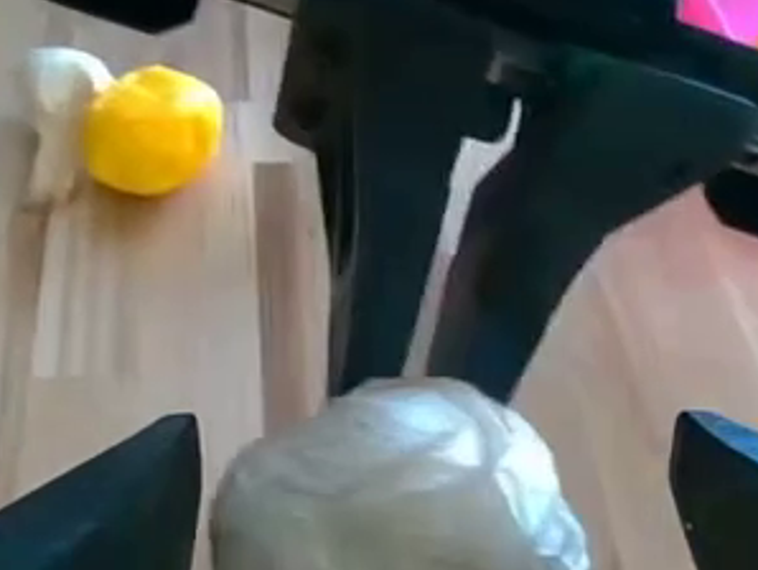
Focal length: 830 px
(1) Imagine wiping the image blank with a sideways stroke beginning at the left border. Does the yellow lemon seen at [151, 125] vanish ahead of the centre point?
Solution: Yes.
(2) If a marble started at the yellow lemon and rolled straight toward the left edge of the photo, would it cross the photo's centre line?
Solution: No.
(3) In the OpenGL convention, where the camera looks down the negative z axis, which object has the more negative z value, the yellow lemon or the off-white garlic bulb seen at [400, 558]?
Solution: The yellow lemon.
